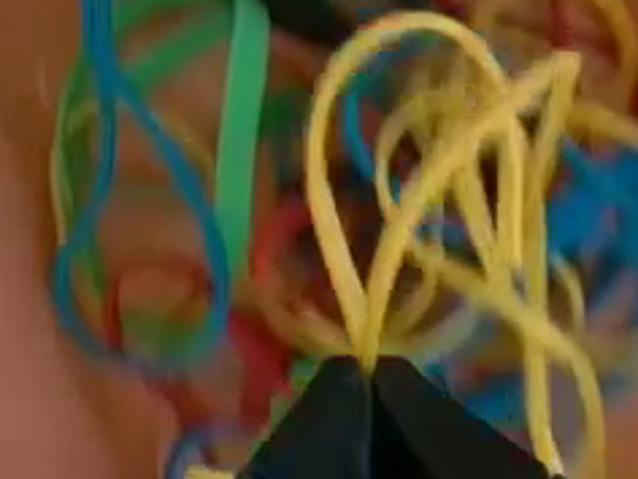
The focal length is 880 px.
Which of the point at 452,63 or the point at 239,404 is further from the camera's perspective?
the point at 239,404

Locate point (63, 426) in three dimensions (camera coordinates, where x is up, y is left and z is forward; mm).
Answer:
(-35, 49, 162)

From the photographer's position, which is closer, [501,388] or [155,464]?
[501,388]

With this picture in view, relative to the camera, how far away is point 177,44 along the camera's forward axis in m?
0.157

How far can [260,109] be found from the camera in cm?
15.3

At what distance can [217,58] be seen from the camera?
15.9cm

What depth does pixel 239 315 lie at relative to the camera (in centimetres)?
16.0

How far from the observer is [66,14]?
0.159 metres

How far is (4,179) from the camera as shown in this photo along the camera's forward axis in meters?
0.156

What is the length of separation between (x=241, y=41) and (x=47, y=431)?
7.8cm

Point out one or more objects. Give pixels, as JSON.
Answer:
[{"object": "yellow rubber band", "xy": [469, 179]}]

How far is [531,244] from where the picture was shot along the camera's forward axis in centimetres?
14.8

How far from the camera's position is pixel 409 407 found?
90mm

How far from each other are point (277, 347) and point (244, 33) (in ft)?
0.186

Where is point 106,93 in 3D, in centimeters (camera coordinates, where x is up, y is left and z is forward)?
(2.6, 3.8, 15.3)

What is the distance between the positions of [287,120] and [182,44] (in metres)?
0.023

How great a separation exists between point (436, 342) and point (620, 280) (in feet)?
0.128
